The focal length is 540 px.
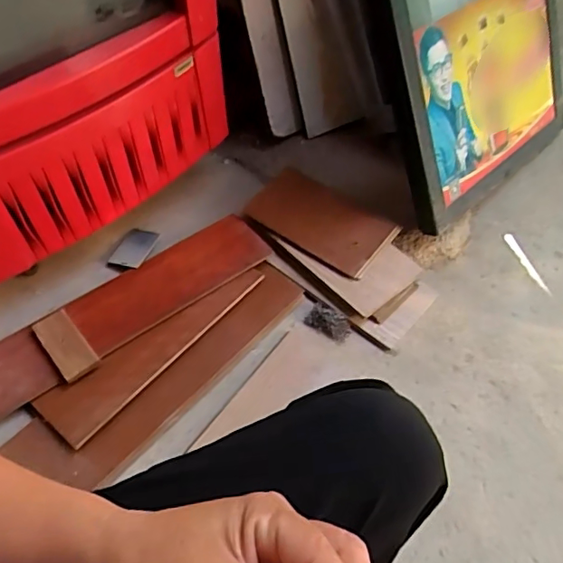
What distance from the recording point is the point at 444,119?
102.0 cm

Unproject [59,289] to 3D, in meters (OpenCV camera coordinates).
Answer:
(-0.435, 0.015, 1.063)

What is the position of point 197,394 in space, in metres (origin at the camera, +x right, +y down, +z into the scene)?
(-0.149, 0.200, 0.966)

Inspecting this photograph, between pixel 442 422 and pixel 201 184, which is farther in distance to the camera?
pixel 201 184

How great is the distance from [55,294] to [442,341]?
29.25 inches

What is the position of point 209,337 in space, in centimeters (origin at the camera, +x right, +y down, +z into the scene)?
(-13.1, 10.1, 98.7)

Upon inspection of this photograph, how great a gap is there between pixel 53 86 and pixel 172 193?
442mm

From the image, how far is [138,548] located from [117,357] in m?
0.722

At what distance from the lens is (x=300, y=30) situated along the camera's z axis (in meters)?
1.171

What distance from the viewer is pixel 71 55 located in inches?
33.65

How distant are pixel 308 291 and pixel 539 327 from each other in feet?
1.437

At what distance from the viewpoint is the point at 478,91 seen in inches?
42.92

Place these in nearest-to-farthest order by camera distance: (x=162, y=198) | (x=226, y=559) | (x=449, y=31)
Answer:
(x=226, y=559) → (x=449, y=31) → (x=162, y=198)

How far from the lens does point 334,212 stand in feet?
3.723

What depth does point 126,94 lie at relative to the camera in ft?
2.908

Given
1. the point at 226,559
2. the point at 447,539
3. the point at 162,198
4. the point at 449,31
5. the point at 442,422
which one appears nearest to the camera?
the point at 226,559

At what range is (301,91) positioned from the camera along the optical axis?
122.8 centimetres

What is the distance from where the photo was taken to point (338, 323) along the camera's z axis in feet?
3.331

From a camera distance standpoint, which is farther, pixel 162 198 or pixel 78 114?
pixel 162 198

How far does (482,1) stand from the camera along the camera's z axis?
1.059 meters

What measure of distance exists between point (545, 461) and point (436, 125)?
60.8cm

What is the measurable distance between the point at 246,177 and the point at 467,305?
1.855 feet

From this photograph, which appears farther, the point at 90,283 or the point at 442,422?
the point at 90,283
